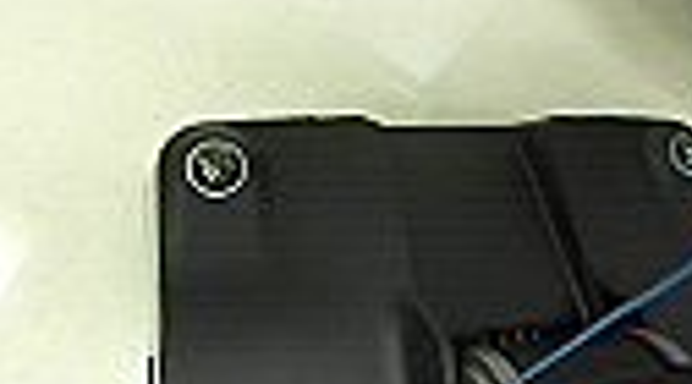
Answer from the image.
<question>Depth reading at point (513, 233) (inches)? Round it. Reply in plain English.</question>
<answer>About 21in from the camera.</answer>
<question>Tell me the distance from the viewpoint to point (46, 277). I need it in inches. Round it. Reply in plain English.</question>
<answer>It's 26in away.</answer>
<question>Along the camera's optical axis, how much farther is point (332, 96) than point (74, 183) (inches)? Round it. Reply in plain English.</question>
<answer>By about 5in.</answer>
<question>Which is nearest the camera out of point (365, 63) and point (134, 282)? Reply in plain English.</question>
<answer>Point (134, 282), I think.</answer>
<question>What's the range from the camera to point (436, 375) (inches)? Round it. Reply in plain English.</question>
<answer>I'd estimate 16in.</answer>
<question>How far do you reckon point (332, 96) is from point (365, 63) (inches)? Round it. Reply in plain English.</question>
<answer>approx 4in</answer>
